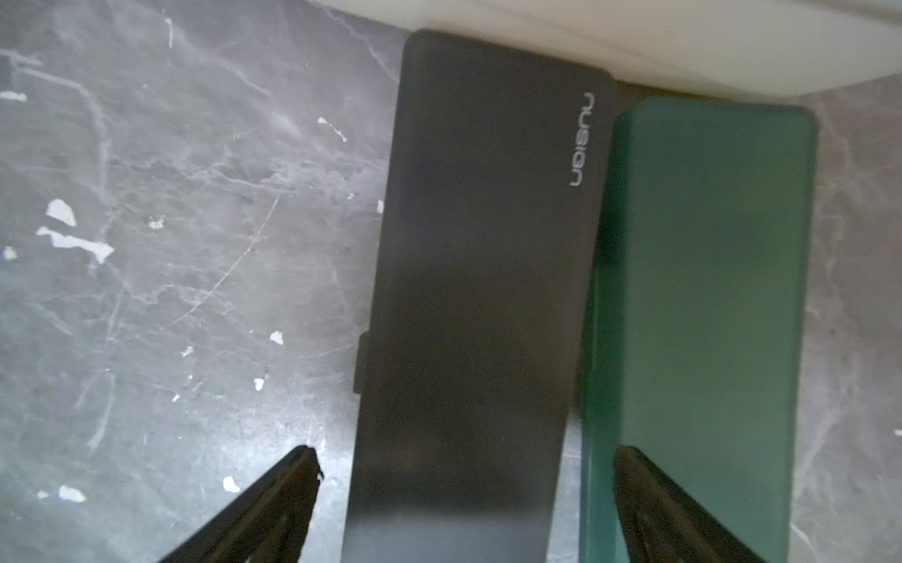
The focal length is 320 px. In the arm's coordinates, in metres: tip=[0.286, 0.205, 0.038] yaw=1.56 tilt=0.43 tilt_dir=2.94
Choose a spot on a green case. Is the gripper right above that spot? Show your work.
Green case: at (702, 316)
Spot straight below the gripper: (456, 443)
Error right in the image ≈ 0.087 m
Error up in the image ≈ 0.039 m
Image right, in the arm's axes = (cos(yaw), sin(yaw)) = (cos(1.56), sin(1.56)) = (0.011, 1.000)
Image up, in the arm's axes = (-sin(yaw), cos(yaw)) = (-1.000, 0.011)
Move = error right · image right + error up · image up = 0.087 · (0.011, 1.000) + 0.039 · (-1.000, 0.011) = (-0.038, 0.087) m
Target = tip + move = (0.286, 0.205) + (-0.038, 0.087) = (0.248, 0.292) m
Distance to move = √((-0.038)² + 0.087²) = 0.095 m
Lined up (within 0.02 m)? 0.095 ≥ 0.02, so no
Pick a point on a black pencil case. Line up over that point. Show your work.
Black pencil case: at (483, 292)
Spot straight below the gripper: (456, 443)
Error right in the image ≈ 0.008 m
Error up in the image ≈ 0.047 m
Image right, in the arm's axes = (cos(yaw), sin(yaw)) = (cos(1.56), sin(1.56)) = (0.011, 1.000)
Image up, in the arm's axes = (-sin(yaw), cos(yaw)) = (-1.000, 0.011)
Move = error right · image right + error up · image up = 0.008 · (0.011, 1.000) + 0.047 · (-1.000, 0.011) = (-0.047, 0.009) m
Target = tip + move = (0.286, 0.205) + (-0.047, 0.009) = (0.239, 0.214) m
Distance to move = √((-0.047)² + 0.009²) = 0.048 m
Lined up to begin with (within 0.02 m)? 0.048 ≥ 0.02, so no
